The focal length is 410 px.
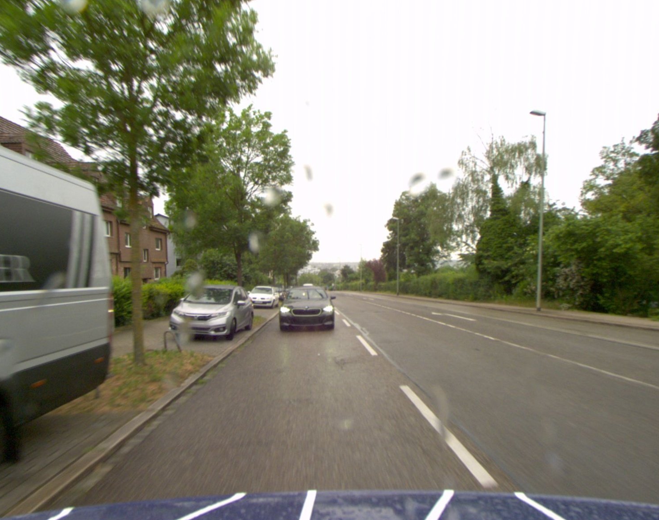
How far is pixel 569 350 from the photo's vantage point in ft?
31.8

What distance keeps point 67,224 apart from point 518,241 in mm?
31107

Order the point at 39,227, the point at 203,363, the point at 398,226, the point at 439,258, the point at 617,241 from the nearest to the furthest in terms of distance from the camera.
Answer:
the point at 39,227 < the point at 203,363 < the point at 617,241 < the point at 439,258 < the point at 398,226

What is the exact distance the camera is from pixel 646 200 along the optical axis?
27.5 meters

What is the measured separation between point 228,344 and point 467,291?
28206 millimetres

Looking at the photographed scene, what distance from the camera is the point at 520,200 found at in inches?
1142

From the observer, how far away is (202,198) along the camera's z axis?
14.7m

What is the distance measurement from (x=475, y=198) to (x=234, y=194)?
2255 cm

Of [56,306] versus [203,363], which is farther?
[203,363]

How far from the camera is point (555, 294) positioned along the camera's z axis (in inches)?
928

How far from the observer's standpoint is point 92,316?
4019mm

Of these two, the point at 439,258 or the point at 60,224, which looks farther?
the point at 439,258

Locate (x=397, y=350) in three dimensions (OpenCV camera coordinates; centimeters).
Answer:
(167, 226, 997)

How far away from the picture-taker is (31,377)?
3.14 meters

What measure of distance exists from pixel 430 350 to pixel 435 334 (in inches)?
111

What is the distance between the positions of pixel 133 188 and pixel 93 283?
9.38ft

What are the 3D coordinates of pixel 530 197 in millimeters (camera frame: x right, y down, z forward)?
(14051, -4336, 29557)

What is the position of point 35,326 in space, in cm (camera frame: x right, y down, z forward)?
(-243, 55, 321)

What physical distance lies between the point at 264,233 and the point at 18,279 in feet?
41.3

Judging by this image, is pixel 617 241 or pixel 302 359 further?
pixel 617 241

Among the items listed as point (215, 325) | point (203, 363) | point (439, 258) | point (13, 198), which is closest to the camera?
point (13, 198)

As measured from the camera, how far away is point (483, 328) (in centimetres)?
1464

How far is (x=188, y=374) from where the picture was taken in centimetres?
706
